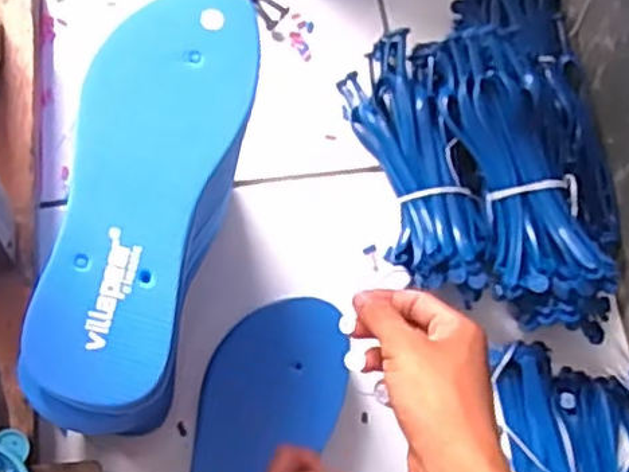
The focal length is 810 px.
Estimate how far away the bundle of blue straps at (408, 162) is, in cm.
66.0
